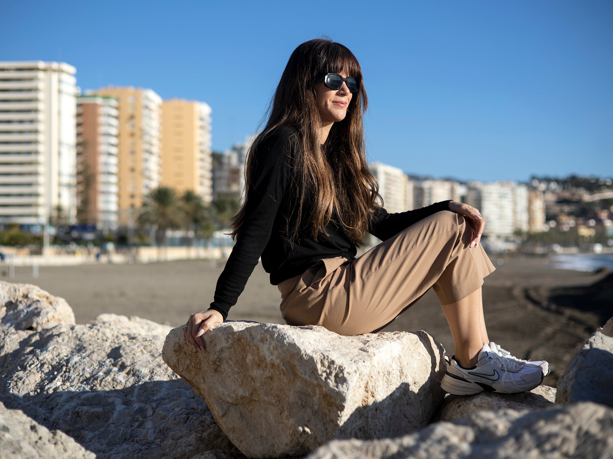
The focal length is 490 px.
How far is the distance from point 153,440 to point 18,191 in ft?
252

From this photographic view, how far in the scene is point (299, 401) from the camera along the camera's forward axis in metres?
1.85

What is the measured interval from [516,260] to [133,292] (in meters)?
49.8

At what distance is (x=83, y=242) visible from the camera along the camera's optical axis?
5766 cm

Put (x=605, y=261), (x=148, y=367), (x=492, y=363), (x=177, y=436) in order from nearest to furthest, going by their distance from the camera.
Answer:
(x=492, y=363), (x=177, y=436), (x=148, y=367), (x=605, y=261)

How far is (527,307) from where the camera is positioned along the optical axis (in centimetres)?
1383

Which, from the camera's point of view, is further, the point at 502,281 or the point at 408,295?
the point at 502,281

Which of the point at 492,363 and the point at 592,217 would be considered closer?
the point at 492,363

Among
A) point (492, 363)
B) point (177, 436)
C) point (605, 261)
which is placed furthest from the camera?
point (605, 261)

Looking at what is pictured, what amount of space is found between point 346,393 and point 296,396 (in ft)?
0.78

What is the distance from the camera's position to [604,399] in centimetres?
159

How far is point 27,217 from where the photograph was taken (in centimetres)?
6694

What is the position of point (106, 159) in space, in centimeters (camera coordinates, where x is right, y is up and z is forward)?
(-3093, 1091, 7502)

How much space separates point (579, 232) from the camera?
72571 millimetres

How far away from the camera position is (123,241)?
57.3m

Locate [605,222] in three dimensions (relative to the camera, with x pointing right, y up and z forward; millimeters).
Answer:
(33079, 830, 53827)

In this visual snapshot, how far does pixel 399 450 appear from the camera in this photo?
3.98ft

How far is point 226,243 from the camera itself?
6422cm

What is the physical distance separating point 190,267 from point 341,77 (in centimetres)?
3183

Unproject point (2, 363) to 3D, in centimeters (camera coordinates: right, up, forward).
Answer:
(-188, -83, 299)

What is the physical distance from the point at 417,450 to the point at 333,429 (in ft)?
2.15

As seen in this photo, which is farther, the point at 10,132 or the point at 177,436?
the point at 10,132

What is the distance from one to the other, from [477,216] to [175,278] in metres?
21.7
